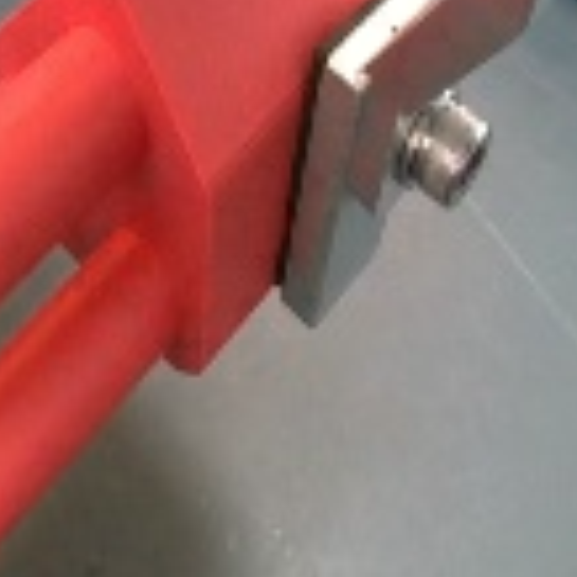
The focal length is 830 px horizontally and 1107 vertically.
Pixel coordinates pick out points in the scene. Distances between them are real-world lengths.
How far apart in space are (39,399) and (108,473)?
7.3 cm

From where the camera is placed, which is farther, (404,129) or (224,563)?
(224,563)

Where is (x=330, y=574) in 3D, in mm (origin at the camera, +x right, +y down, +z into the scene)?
(9, 47, 187)

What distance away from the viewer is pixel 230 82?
0.114m

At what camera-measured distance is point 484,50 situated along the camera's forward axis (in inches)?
4.34

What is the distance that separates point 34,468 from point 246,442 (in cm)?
8.7

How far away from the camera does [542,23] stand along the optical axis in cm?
30.3

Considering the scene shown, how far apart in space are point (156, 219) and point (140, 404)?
81 mm

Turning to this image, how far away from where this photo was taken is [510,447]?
21.4 centimetres

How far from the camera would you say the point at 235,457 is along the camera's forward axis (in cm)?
19.6

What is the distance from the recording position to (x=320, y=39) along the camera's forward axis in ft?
0.401

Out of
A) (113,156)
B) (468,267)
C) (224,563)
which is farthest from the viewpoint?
(468,267)

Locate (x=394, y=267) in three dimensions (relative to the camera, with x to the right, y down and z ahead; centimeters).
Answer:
(2.8, -0.4, 23.5)

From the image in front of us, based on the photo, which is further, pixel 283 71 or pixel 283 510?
pixel 283 510

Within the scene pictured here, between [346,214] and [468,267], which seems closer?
[346,214]

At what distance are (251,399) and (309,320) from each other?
6.5 centimetres

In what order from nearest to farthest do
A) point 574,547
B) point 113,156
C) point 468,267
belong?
point 113,156, point 574,547, point 468,267

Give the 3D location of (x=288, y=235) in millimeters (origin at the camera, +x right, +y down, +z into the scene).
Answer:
(0, -6, 138)

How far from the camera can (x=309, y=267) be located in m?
0.136

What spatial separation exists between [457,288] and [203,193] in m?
0.136

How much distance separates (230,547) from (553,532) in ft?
0.250

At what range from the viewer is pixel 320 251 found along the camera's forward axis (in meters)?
0.131

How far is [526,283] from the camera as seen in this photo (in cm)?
24.2
